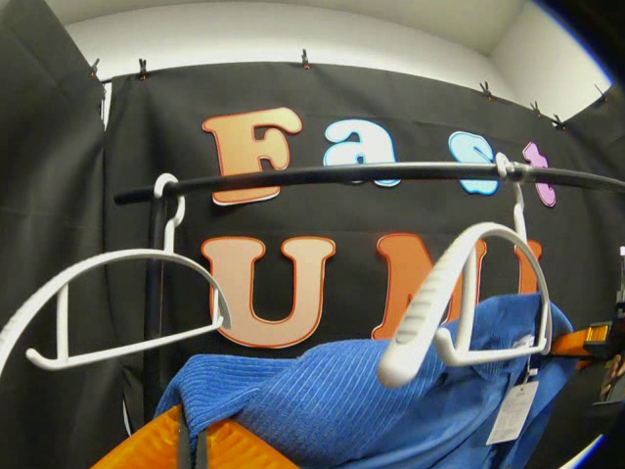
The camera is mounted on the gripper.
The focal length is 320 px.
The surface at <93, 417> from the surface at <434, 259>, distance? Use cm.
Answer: 99.6 cm
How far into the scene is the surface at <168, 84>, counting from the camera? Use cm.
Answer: 87.2 cm
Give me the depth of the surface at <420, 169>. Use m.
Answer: 0.272 m
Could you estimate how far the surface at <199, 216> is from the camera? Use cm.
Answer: 76.8 cm
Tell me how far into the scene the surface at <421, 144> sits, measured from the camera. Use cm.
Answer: 91.3 cm
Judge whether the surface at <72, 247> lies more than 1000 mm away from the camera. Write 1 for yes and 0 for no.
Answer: 0
